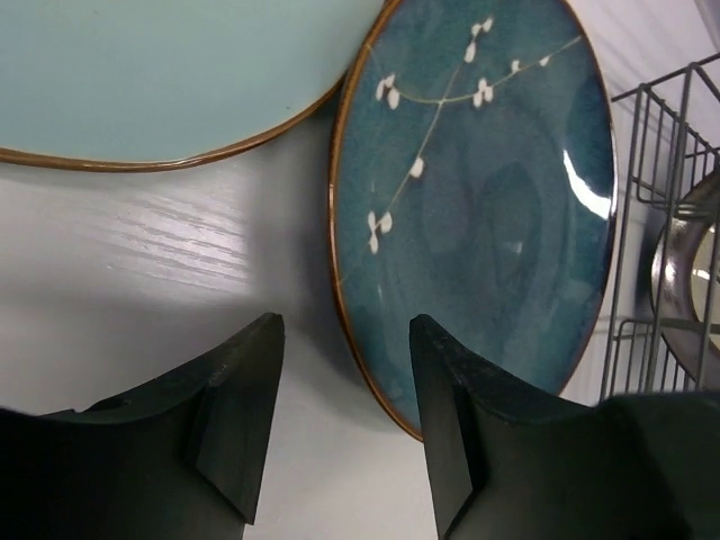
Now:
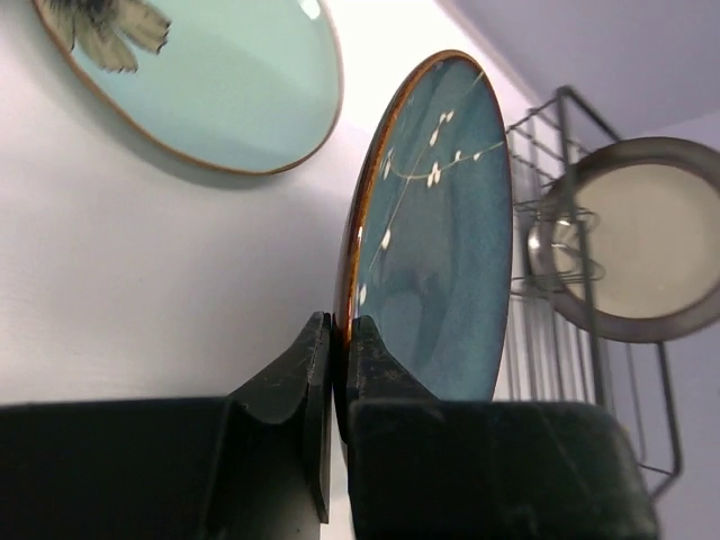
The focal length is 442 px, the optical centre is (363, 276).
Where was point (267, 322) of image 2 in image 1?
hidden
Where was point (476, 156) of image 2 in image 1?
moved
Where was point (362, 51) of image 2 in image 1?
out of view
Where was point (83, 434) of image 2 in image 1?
on the gripper
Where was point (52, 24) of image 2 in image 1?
out of view
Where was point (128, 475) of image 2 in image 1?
on the gripper
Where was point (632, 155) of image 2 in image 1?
out of view
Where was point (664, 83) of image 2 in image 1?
out of view
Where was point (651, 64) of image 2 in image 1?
out of view
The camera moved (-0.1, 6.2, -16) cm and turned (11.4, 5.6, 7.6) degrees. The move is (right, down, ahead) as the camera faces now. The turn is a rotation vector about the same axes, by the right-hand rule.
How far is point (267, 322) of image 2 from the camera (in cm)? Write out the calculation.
Same point in image 1: hidden, so can't triangulate
Depth ≈ 27.4 cm
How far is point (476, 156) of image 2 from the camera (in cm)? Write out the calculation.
Same point in image 1: it moved, so can't triangulate
Depth ≈ 23.1 cm
